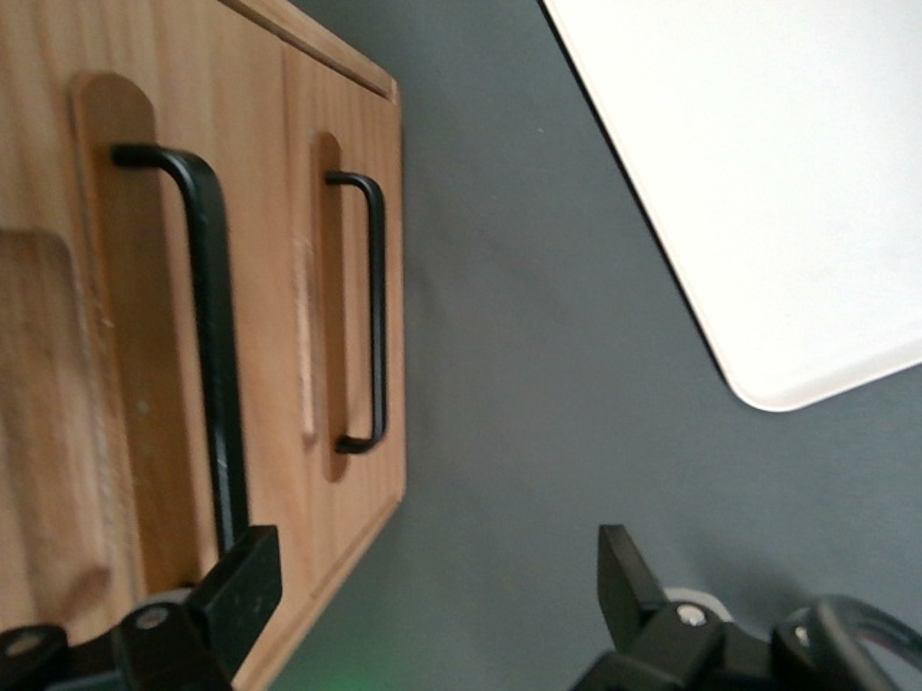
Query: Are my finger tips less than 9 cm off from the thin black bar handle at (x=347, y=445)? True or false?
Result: false
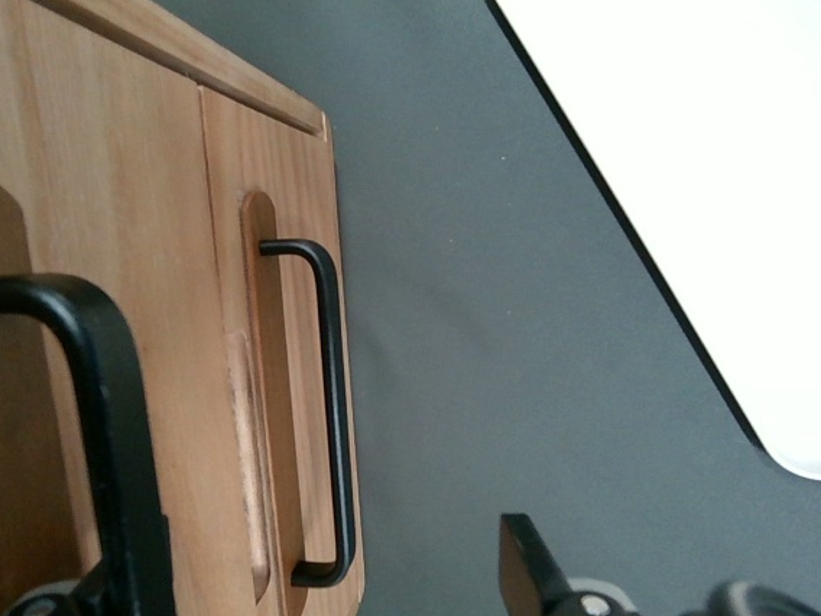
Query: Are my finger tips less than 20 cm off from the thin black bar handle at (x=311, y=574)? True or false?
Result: true
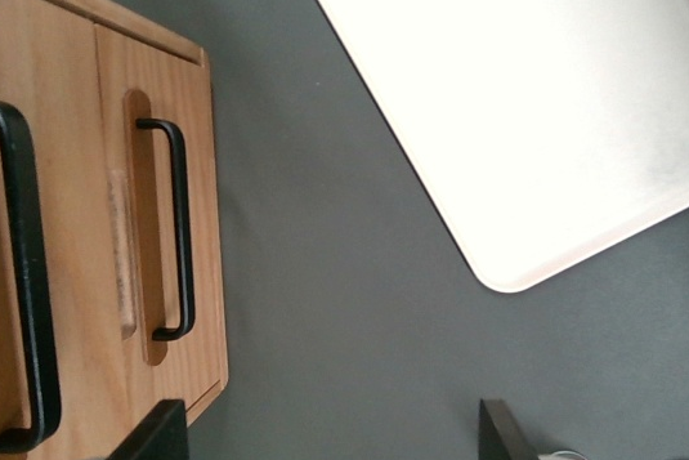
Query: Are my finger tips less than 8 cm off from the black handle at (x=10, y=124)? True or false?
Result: false
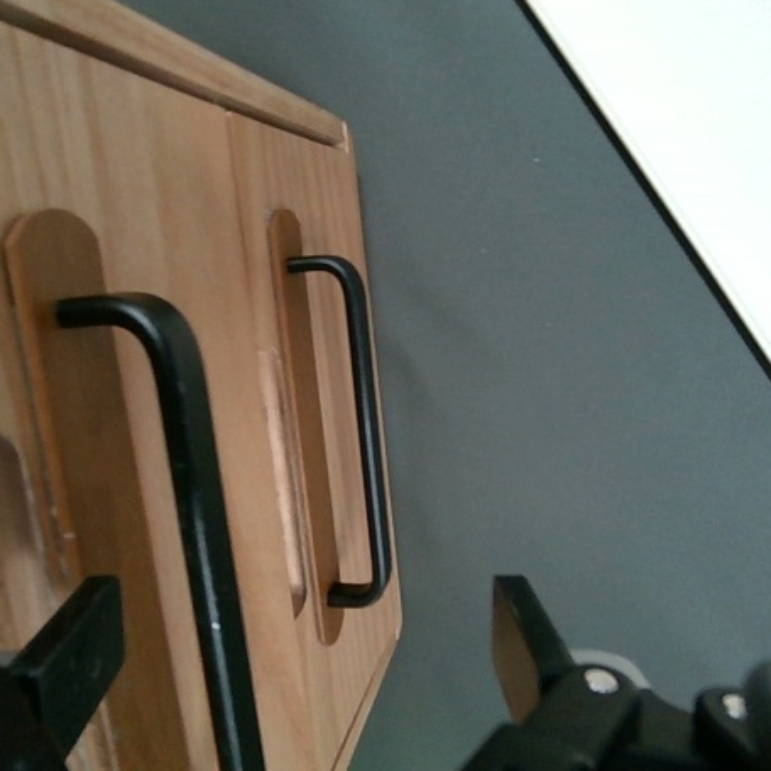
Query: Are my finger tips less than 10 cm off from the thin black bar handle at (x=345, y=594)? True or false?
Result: false
